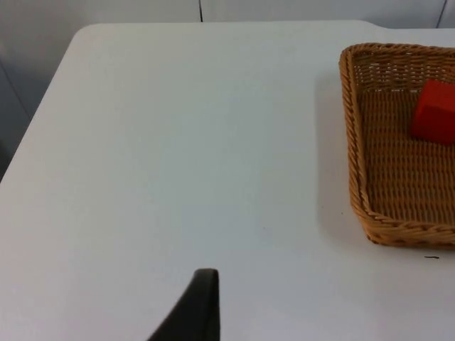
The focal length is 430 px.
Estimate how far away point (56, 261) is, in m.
0.451
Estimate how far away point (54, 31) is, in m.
0.761
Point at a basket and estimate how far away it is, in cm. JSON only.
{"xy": [352, 155], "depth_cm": 44.6}
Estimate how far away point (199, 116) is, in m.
0.587
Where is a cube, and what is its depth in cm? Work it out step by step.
Position in the image: (435, 114)
Opposite edges: (432, 79), (432, 141)
Size in the image = 141 − 79 = 62 px
Actual size ≈ 7.1 cm
Depth = focal length × actual size / size in the image = 430 × 7.1 / 62 = 49.2 cm
